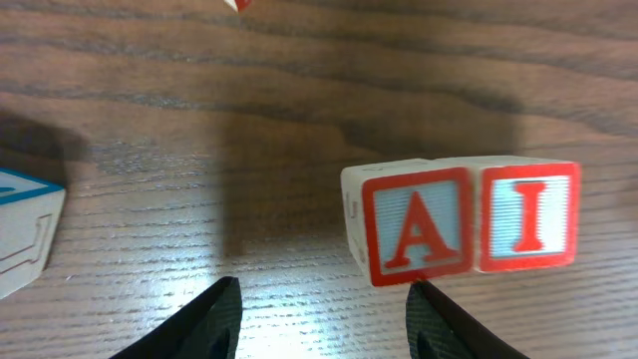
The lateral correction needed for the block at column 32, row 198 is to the left.
